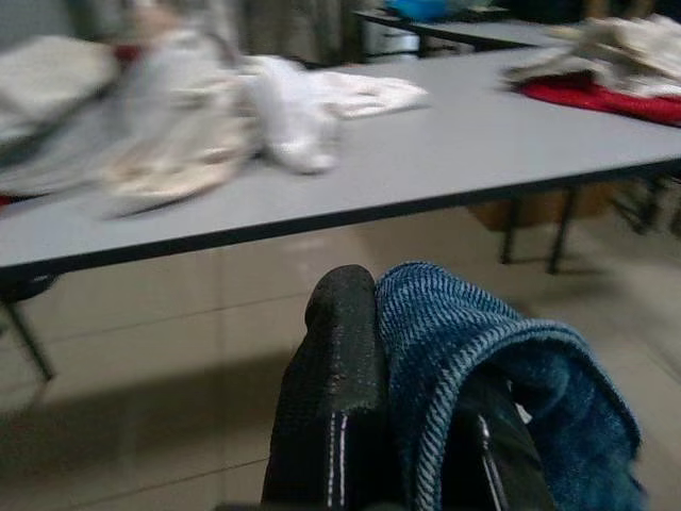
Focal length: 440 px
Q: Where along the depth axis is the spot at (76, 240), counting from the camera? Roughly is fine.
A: 37 cm
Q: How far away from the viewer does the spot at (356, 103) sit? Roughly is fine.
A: 66 cm
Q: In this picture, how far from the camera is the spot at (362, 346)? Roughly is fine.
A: 6 cm
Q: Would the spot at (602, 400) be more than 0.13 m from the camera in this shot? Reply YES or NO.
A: NO
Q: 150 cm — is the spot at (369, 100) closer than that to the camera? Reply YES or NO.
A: YES
